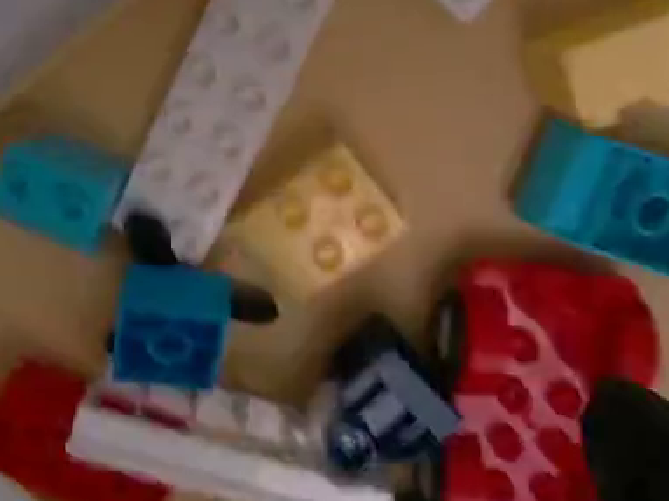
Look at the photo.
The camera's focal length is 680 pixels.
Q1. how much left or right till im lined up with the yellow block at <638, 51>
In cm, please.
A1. 9.8 right

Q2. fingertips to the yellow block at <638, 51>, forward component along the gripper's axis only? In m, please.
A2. 0.100

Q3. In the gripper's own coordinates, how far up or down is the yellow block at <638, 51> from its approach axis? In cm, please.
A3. 2.4 up

